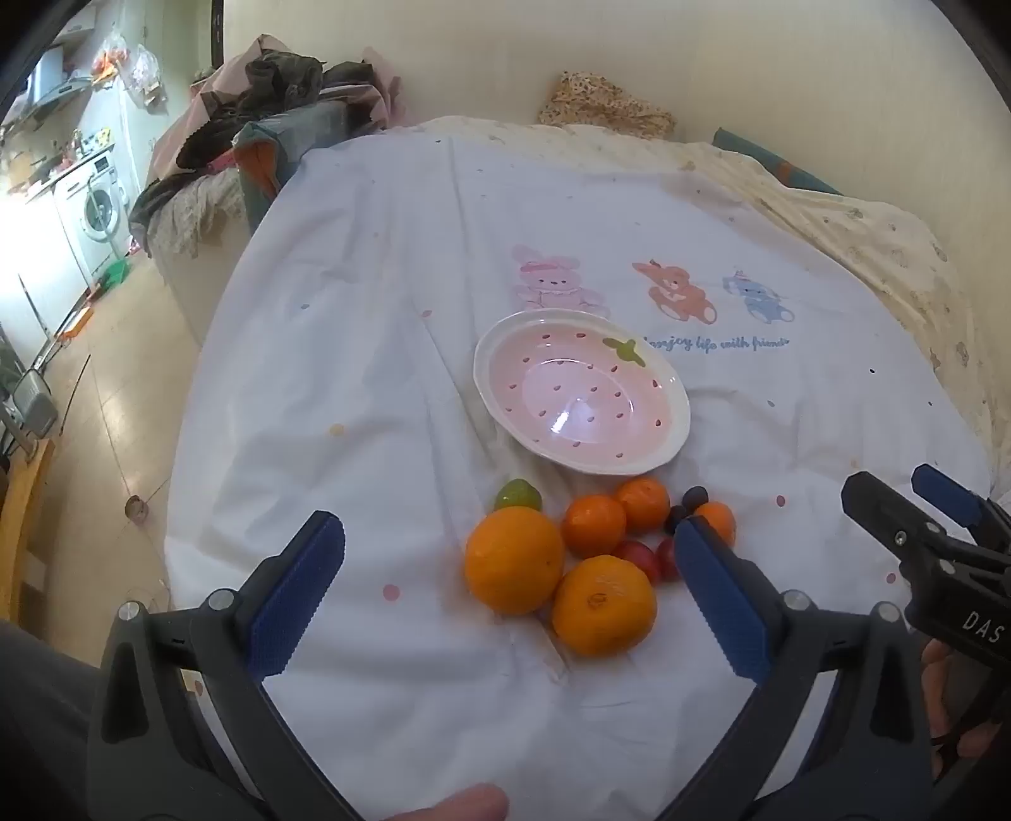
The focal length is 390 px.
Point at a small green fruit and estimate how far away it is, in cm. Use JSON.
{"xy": [519, 496], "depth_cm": 25.0}
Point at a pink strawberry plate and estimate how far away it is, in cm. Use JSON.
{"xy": [498, 385], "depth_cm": 33.4}
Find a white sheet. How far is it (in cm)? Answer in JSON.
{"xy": [378, 378], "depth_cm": 30.8}
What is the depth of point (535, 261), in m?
0.48
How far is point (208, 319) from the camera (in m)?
0.71
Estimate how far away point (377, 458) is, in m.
0.26
